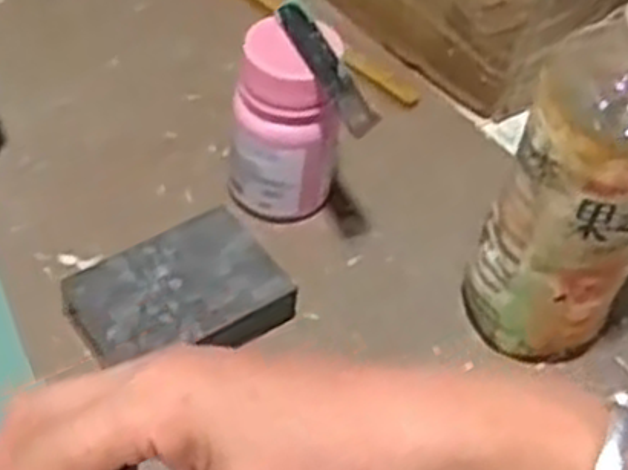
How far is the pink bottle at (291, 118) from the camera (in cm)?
58.8
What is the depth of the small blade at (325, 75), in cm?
55.3
